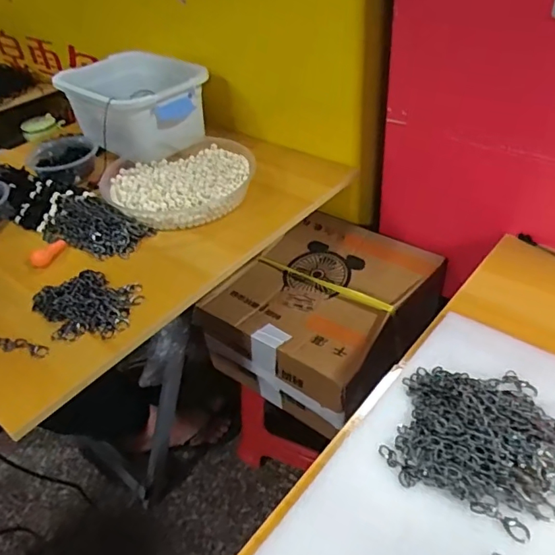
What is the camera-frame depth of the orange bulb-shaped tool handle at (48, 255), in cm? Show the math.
Edges: (30, 263), (67, 245)
Actual span across the view ≈ 5.9 cm
Span in the image = sqrt((67 - 30)^2 + (263 - 245)^2) = 41 px
Focal length ≈ 500 px
Depth = focal length * actual span / span in the image = 500 * 5.9 / 41 = 72.0 cm
